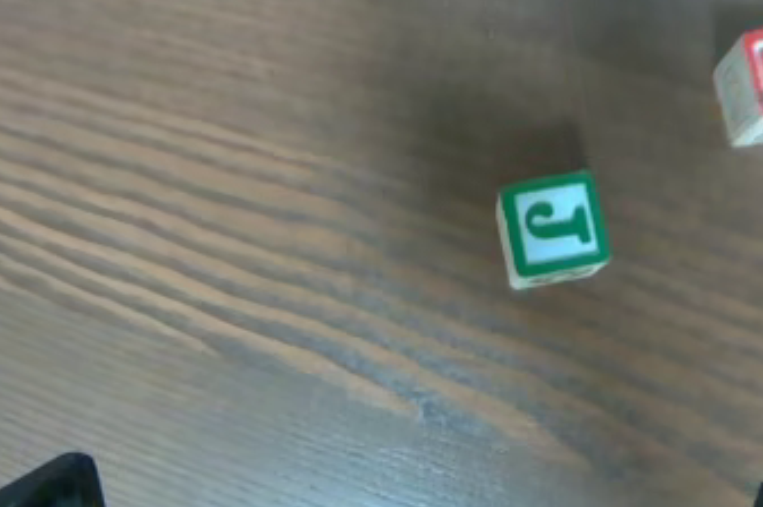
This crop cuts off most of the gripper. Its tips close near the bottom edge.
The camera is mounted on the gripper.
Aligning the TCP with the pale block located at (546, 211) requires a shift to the right.
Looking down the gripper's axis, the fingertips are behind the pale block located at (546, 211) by 0.14m.
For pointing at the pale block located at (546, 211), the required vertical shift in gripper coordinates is down.
